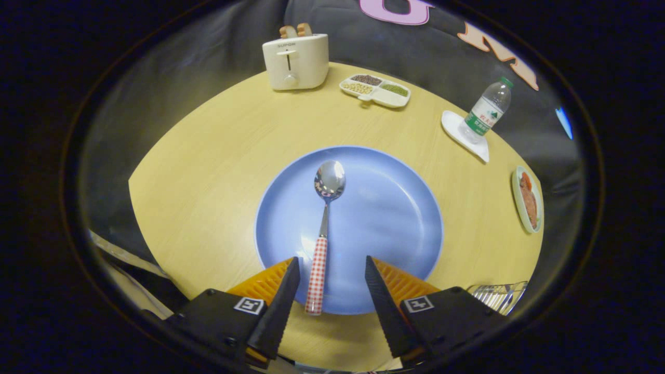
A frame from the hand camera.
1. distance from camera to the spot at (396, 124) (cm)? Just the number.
27.4
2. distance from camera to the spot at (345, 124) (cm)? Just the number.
26.5
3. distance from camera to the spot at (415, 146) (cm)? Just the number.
25.4
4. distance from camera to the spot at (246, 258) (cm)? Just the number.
17.4
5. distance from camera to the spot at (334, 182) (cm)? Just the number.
20.8
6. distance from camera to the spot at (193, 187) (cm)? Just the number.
20.7
